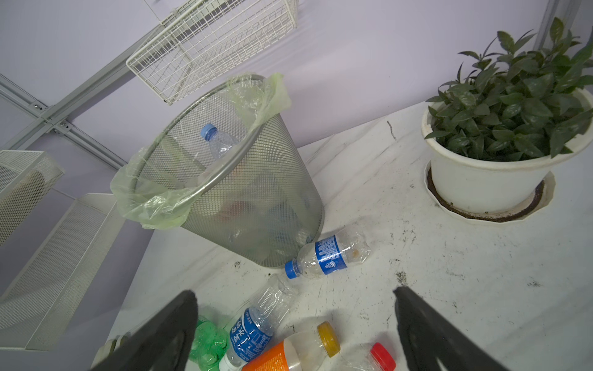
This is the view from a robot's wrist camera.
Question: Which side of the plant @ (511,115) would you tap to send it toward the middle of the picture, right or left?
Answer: right

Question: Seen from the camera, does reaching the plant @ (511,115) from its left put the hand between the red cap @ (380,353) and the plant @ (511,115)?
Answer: yes

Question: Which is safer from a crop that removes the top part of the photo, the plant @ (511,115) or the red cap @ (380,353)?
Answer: the red cap

